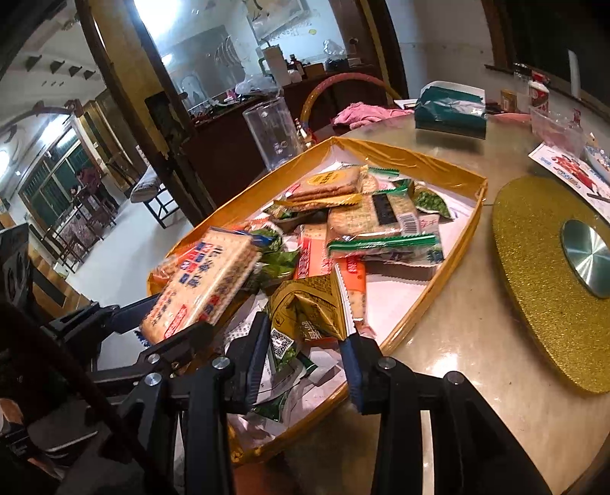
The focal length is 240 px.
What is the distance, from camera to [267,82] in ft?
3.18

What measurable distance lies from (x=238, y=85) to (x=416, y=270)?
1233 mm

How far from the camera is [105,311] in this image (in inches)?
5.04

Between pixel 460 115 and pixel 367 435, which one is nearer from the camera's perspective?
pixel 367 435

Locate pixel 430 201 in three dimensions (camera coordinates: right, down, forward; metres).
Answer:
(0.122, -0.054, 0.196)

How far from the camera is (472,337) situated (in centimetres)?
15.7

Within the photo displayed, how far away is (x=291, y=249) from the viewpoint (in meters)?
0.22

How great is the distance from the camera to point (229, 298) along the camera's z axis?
15.7 cm

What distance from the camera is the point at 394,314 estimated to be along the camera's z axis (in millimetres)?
165

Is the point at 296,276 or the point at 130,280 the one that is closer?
the point at 296,276

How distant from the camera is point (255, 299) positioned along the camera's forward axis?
0.19 m

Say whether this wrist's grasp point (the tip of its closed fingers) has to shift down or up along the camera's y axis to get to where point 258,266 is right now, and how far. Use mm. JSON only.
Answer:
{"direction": "up", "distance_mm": 30}

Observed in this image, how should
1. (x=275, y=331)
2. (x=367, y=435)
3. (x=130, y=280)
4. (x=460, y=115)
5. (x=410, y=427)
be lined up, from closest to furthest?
(x=410, y=427) < (x=275, y=331) < (x=367, y=435) < (x=460, y=115) < (x=130, y=280)

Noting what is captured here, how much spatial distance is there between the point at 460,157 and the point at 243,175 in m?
1.06

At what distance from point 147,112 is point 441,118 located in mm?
1219

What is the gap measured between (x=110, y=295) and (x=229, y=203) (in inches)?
94.84

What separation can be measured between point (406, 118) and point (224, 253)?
515 mm

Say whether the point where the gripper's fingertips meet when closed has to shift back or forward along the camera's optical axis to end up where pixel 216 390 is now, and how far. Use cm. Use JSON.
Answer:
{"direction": "back", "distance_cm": 6.6}

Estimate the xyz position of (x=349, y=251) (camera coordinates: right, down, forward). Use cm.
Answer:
(3.3, -0.4, 16.2)

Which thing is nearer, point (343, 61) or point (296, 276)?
point (296, 276)

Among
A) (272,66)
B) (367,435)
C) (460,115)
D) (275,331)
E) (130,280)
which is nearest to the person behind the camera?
(275,331)

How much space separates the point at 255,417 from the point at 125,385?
0.09 meters

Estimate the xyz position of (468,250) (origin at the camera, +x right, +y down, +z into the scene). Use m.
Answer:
(0.182, -0.008, 0.211)

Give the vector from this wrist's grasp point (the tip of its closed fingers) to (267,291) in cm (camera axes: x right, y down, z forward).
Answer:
(-3.0, -0.9, 5.7)

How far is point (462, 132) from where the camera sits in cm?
30.4

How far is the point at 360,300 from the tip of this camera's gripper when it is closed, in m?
0.05

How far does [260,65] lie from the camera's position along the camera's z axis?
94.6cm
